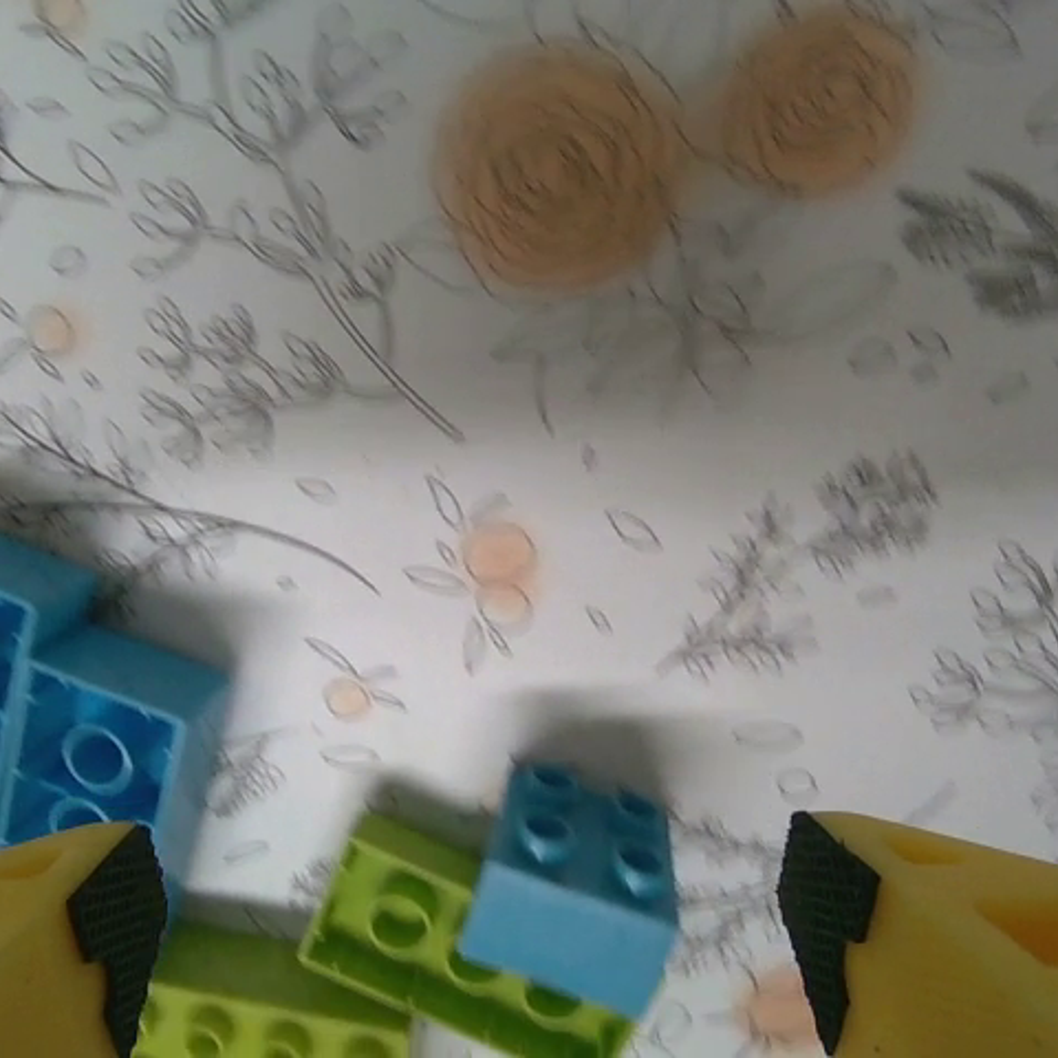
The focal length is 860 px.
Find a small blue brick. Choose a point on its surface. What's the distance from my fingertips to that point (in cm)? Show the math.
Where the fingertips would meet: pixel (471, 856), depth: about 9.3 cm
Small blue brick: pixel (574, 913), depth: about 13.5 cm
Forward = object depth - fingertip depth = 13.5 - 9.3 = 4.2 cm
Right of the fingertips: about 1.7 cm
Down from the fingertips: about 2.5 cm
Distance = sqrt(forward^2 + right^2 + down^2) = sqrt(4.2^2 + 1.7^2 + 2.5^2) = 5.2 cm
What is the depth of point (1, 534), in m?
0.173
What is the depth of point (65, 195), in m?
0.154
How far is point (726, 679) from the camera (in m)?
0.154
